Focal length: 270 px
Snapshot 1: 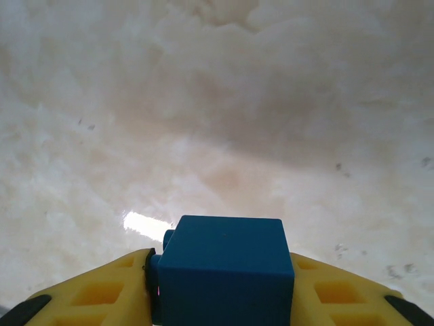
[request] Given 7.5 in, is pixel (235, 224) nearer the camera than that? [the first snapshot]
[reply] yes
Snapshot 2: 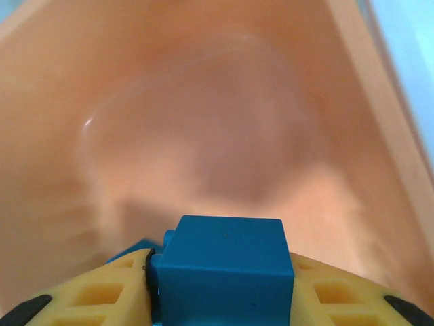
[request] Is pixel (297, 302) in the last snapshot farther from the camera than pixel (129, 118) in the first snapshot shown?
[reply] no
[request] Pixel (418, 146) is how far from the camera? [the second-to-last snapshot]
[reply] about 6.5 in
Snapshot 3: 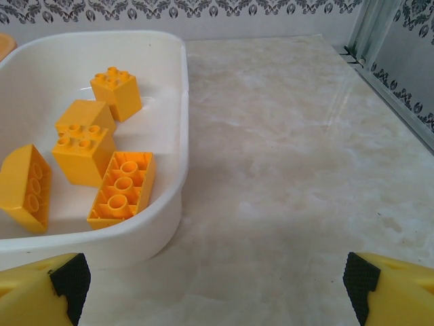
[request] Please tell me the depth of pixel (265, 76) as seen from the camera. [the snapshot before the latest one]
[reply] about 5.0 in
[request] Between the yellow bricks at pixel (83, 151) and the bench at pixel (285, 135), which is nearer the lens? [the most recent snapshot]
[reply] the yellow bricks
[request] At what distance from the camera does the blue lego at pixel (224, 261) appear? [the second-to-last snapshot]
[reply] about 2.6 in
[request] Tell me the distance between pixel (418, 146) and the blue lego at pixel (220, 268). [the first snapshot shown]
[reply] about 6.3 in
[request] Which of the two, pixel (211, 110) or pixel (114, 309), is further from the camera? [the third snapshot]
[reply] pixel (211, 110)
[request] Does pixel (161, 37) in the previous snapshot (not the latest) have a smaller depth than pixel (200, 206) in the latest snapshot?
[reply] yes
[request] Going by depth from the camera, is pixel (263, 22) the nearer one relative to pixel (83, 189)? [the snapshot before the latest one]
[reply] yes
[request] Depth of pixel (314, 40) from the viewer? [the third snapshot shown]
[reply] about 17.0 in
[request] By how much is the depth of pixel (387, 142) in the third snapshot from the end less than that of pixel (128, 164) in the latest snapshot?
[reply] 1.5 in
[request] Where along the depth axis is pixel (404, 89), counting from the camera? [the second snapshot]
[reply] about 4.3 in
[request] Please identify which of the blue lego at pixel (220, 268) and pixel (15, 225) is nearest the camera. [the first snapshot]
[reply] the blue lego at pixel (220, 268)
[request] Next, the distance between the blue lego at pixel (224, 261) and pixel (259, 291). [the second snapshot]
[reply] about 0.5 in
